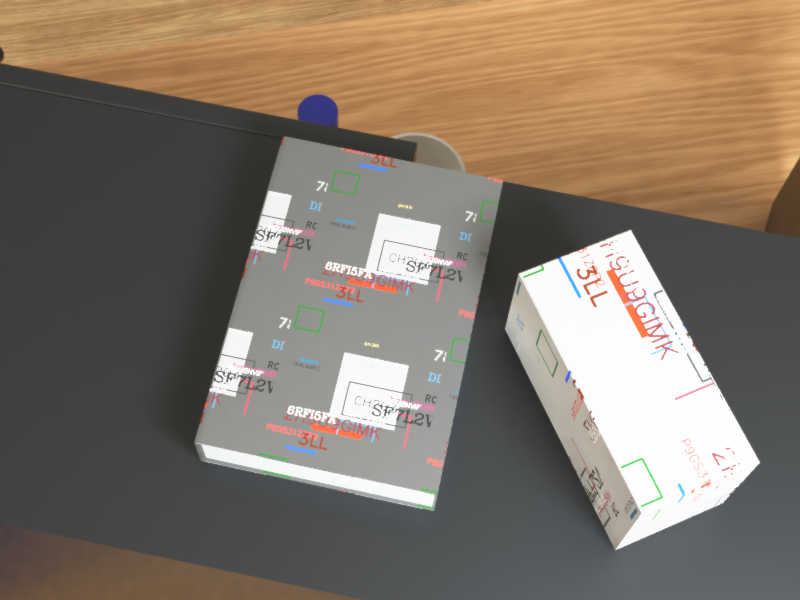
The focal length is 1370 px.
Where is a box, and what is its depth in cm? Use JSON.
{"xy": [626, 389], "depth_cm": 65.7}
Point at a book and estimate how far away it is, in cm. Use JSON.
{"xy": [352, 324], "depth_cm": 71.3}
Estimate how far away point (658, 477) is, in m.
0.639
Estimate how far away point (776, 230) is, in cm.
115.5
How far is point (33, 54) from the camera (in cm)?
204.7
